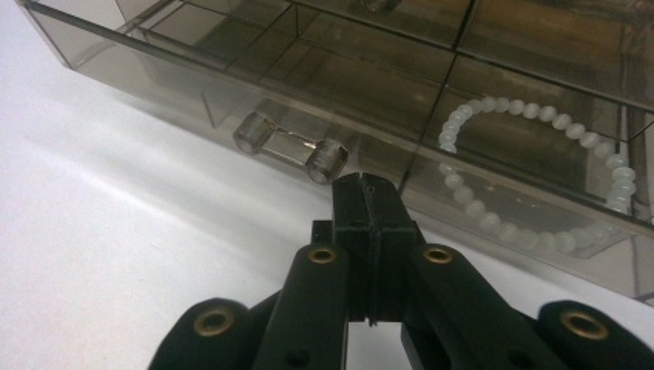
1. How far does the drawer handle @ [290, 147] lie from the point of view of this shot (centimeters)? No need to be exact.
10cm
2. I need to know if the point at [131, 315] is closer than 6cm to the camera.
no
3. Depth to the point at [150, 270], please. Answer in centimeters. No need to be exact.
14cm
4. Depth estimate for the point at [412, 150], please. Answer in centimeters. No need to be exact.
8cm
5. From where the camera sits, does the point at [153, 201] lie nearer than the point at [62, 315]?
no
6. The point at [403, 296] or the point at [127, 19], farther from camera?
the point at [127, 19]
7. Distance of the drawer handle @ [290, 147] relative to the point at [403, 296] (centimeters)? No need to be exact.
5cm
